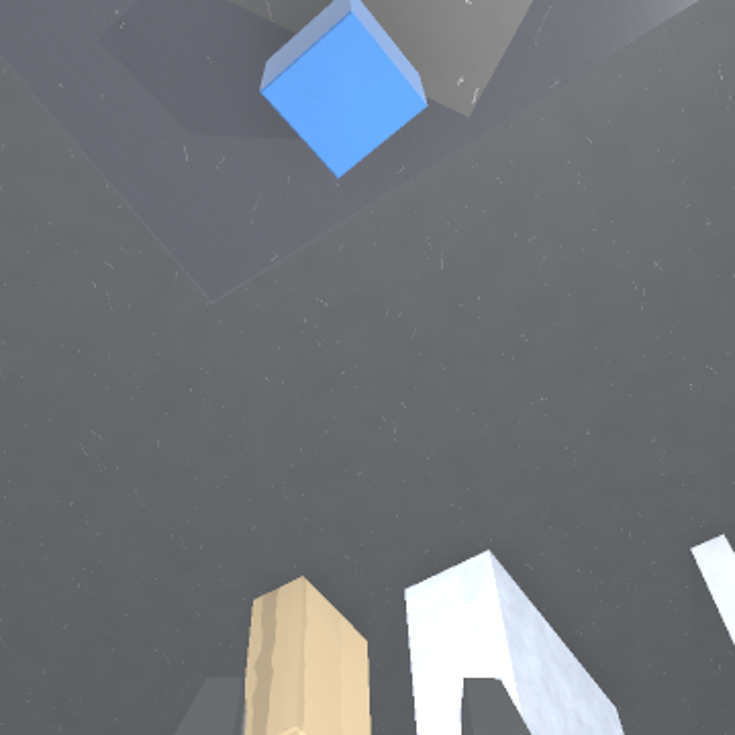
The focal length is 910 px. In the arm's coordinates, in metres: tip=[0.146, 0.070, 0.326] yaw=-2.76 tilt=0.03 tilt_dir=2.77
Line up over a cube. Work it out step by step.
Cube: pixel (344, 84)
Going straight down, the gripper lands at: (342, 111)
Gap right in the picture ≈ 0.000 m
Gap up in the picture ≈ 0.012 m
Picture right, in the arm's axes = (cos(yaw), sin(yaw)) = (cos(-2.76), sin(-2.76)) = (-0.928, -0.372)
Picture up, in the arm's axes = (-sin(yaw), cos(yaw)) = (0.372, -0.928)
Move = gap right × picture right + gap up × picture up = 0.000 × (-0.928, -0.372) + 0.012 × (0.372, -0.928) = (0.004, -0.011) m
Target = tip + move = (0.146, 0.070) + (0.004, -0.011) = (0.150, 0.059) m
Distance to move = √(0.004² + (-0.011)²) = 0.012 m
Already lined up (within 0.02 m)? 0.012 < 0.02, so yes
